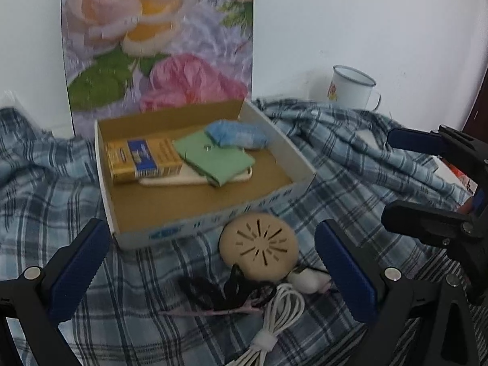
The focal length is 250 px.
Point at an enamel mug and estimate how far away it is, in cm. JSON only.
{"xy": [352, 89], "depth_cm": 44.2}
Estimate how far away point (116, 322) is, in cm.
16.2
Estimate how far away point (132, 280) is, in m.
0.19
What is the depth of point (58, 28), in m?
0.29
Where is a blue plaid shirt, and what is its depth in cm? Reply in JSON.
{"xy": [11, 199], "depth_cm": 22.3}
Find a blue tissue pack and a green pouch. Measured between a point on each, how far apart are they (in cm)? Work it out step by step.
Blue tissue pack: at (236, 135), depth ≈ 32.4 cm
Green pouch: at (213, 159), depth ≈ 31.0 cm
Offset in the image plane ≈ 4.4 cm
Depth offset = 32.4 − 31.0 = 1.4 cm
Total distance = √(offset in the image plane² + depth offset²) = √(4.4² + 1.4²) = 4.6 cm
